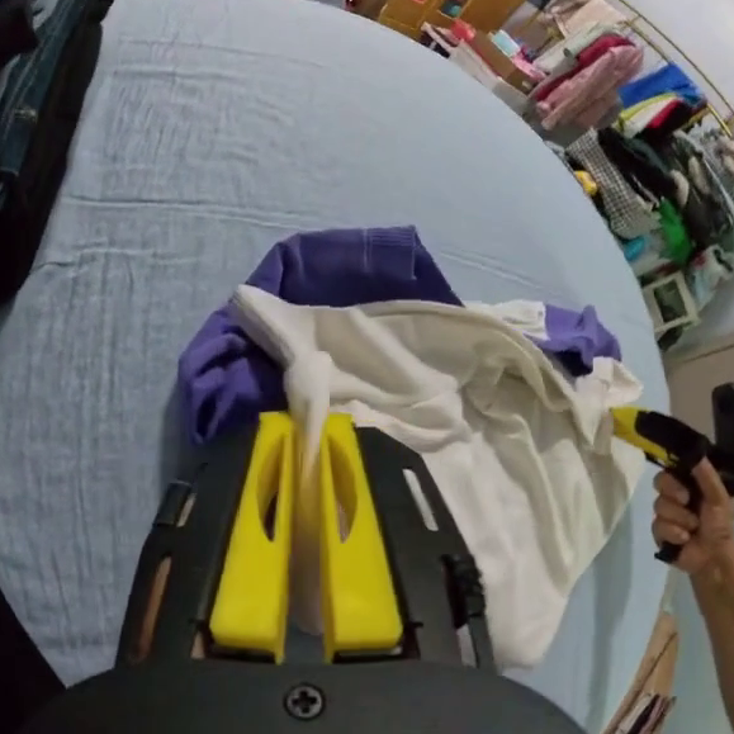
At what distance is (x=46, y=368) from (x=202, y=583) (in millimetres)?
156

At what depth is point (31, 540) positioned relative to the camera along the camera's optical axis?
10.4cm

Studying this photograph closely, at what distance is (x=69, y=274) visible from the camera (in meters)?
0.152

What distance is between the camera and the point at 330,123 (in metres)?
0.299

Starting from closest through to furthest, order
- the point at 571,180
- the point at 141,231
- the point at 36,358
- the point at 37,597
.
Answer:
1. the point at 37,597
2. the point at 36,358
3. the point at 141,231
4. the point at 571,180

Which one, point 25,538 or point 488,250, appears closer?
point 25,538

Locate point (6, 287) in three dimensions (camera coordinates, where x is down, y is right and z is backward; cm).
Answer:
(-5.0, -17.7, -11.9)

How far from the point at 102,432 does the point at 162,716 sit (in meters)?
0.150

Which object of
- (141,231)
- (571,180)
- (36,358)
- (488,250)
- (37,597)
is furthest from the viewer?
(571,180)

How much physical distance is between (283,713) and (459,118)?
0.604m

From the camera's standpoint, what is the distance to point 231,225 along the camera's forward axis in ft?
0.697

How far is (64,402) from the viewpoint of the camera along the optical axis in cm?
13.4

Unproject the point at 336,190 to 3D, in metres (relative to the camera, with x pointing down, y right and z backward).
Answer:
(-0.139, -0.020, -0.267)

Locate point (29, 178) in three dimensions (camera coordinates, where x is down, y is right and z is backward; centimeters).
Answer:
(-9.9, -14.9, -10.6)

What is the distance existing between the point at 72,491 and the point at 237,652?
5.43 inches

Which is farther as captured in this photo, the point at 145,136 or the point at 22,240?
the point at 145,136

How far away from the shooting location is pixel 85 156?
0.175 m

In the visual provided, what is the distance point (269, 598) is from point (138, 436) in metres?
0.131

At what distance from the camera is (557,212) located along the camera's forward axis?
0.501 metres

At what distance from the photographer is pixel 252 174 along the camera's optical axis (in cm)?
23.4

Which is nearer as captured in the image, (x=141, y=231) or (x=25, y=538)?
(x=25, y=538)

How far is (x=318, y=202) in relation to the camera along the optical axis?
0.254 metres
